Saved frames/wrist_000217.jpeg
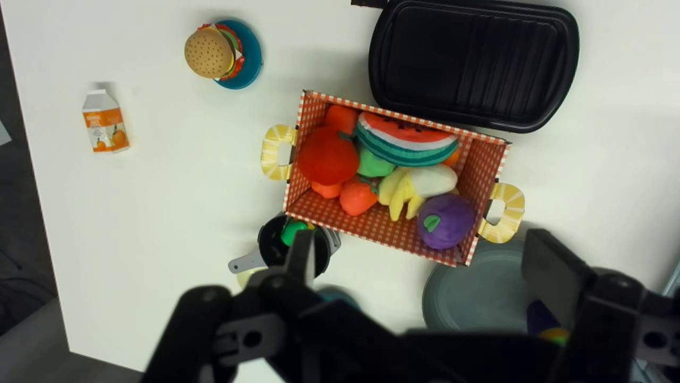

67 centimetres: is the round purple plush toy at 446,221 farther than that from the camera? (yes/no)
No
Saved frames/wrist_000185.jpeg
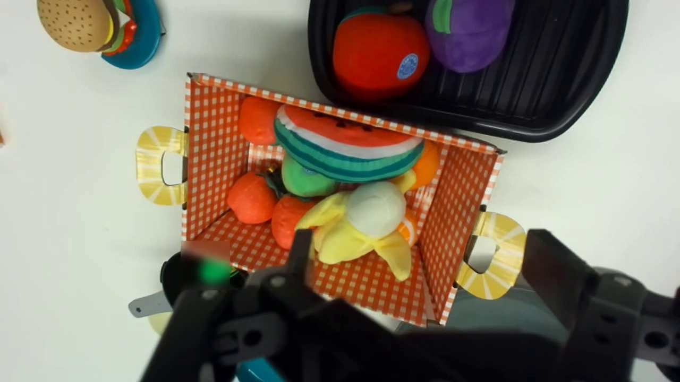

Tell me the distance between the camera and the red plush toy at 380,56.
31.4 centimetres
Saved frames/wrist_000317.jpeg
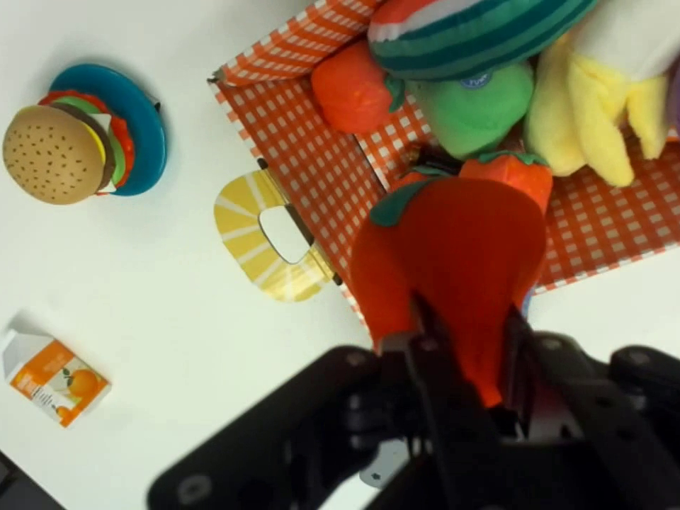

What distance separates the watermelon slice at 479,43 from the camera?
22.6 centimetres
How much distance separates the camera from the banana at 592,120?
24.1 centimetres
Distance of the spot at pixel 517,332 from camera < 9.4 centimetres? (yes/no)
No
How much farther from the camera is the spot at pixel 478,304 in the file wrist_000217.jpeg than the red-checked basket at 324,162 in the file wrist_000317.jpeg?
34.6 centimetres
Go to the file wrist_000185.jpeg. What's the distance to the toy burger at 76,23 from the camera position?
36.3 centimetres
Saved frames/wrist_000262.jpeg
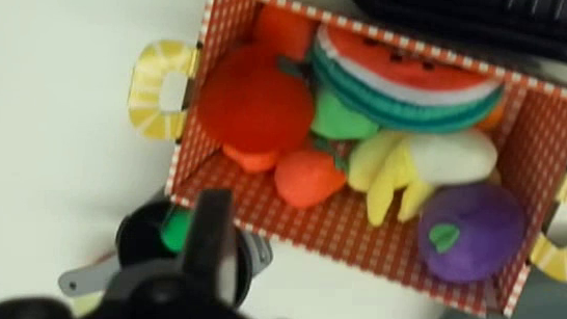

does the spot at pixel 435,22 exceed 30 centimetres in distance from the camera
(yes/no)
Yes
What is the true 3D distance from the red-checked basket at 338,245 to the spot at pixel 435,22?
18.3 centimetres
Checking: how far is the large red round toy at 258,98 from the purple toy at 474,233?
17.3 centimetres
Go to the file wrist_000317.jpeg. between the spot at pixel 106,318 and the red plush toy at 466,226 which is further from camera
The spot at pixel 106,318
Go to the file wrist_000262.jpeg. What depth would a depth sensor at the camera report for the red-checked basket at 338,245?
57.7 centimetres
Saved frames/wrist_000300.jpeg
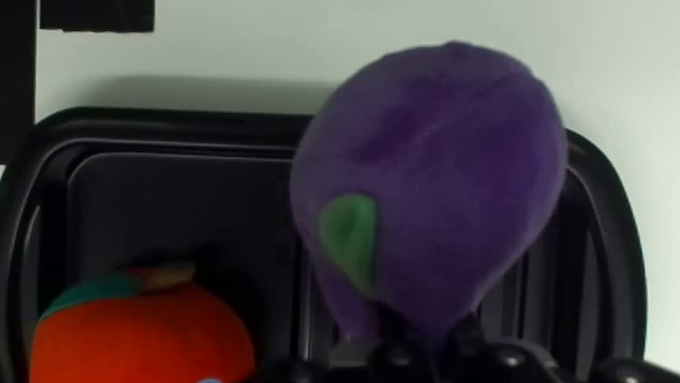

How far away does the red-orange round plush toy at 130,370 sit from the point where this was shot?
23.2 centimetres
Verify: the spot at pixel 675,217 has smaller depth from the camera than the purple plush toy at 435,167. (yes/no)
No
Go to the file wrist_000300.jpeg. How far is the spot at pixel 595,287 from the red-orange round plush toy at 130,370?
17.6 centimetres
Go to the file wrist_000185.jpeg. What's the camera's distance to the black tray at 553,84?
35.3 centimetres
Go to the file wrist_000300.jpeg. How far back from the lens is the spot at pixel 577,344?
28.0 centimetres
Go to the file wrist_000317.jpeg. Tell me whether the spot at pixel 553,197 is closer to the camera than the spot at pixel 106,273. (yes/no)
Yes
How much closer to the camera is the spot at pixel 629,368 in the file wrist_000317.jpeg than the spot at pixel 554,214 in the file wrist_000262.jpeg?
42.1 centimetres
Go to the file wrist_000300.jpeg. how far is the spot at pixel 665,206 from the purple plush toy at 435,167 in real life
19.9 centimetres
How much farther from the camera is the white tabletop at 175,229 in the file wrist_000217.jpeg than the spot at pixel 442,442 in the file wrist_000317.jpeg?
66.1 centimetres
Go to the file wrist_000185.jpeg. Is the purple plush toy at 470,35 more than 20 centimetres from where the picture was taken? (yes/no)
Yes
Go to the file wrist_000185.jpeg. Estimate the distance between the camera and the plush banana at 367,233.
35.6 centimetres
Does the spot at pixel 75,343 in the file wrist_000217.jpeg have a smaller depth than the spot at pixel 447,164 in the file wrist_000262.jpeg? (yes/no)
No
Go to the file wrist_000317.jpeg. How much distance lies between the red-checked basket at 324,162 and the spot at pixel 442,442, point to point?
24.5 centimetres
